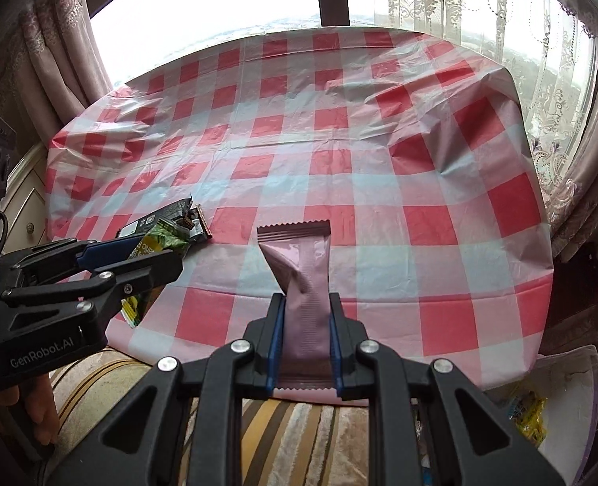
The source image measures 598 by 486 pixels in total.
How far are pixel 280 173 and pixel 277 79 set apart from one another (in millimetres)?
257

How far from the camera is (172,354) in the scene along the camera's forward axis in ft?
0.624

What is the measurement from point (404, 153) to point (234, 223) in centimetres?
24.0

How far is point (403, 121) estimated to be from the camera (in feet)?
0.974

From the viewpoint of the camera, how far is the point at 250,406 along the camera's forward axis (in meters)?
0.144

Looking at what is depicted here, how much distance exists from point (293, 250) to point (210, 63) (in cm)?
57.3

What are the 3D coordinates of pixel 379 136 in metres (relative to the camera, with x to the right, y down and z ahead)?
(0.118, -0.156, 0.321)

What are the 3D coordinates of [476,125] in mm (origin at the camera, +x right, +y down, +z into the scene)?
(208, -139, 207)

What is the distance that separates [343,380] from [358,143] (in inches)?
13.09

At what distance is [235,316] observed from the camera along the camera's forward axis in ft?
0.689

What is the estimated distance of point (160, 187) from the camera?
35.1cm

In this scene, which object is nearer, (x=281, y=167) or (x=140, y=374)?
(x=140, y=374)

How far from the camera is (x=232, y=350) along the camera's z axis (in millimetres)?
77

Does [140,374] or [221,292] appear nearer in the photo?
[140,374]

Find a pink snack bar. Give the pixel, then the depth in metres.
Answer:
(301, 268), 0.110 metres

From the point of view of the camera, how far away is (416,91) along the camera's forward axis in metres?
0.279

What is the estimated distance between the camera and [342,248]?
0.236 metres

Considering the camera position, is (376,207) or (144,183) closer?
(376,207)

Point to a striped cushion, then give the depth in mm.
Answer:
(303, 435), 121 mm
